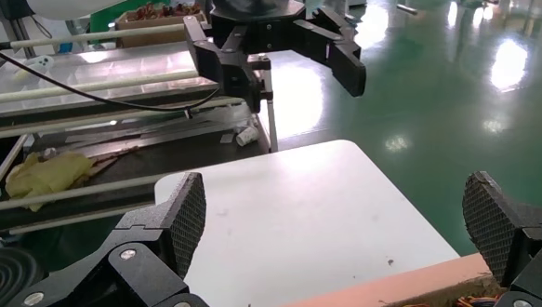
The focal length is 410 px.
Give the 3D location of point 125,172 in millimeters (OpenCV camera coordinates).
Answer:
(-605, 81, 1760)

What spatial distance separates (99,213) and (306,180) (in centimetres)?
92.9

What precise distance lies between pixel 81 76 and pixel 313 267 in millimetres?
1157

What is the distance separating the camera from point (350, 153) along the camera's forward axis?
1173 mm

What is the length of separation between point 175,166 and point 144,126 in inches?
17.86

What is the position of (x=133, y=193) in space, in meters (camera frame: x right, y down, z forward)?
(-0.532, 0.158, 1.626)

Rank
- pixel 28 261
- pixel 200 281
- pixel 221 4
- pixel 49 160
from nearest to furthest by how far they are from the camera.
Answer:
pixel 221 4 → pixel 200 281 → pixel 28 261 → pixel 49 160

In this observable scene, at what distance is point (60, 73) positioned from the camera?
156.1 cm

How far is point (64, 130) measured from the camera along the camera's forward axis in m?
2.166

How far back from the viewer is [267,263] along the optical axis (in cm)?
83.9

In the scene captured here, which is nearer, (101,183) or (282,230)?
(282,230)

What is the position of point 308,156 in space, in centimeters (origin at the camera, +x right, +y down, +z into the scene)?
(11.1, 1.0, 118.0)

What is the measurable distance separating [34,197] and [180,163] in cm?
54.3

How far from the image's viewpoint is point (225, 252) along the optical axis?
0.879 meters

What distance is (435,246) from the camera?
32.61 inches

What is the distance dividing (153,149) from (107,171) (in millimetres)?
230

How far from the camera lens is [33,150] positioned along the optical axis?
2.000m

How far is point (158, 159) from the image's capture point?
6.010 ft

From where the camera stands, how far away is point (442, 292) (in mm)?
407

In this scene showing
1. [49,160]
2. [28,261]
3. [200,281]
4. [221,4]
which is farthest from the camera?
[49,160]

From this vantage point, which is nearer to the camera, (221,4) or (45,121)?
(221,4)

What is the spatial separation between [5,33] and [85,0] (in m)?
1.817
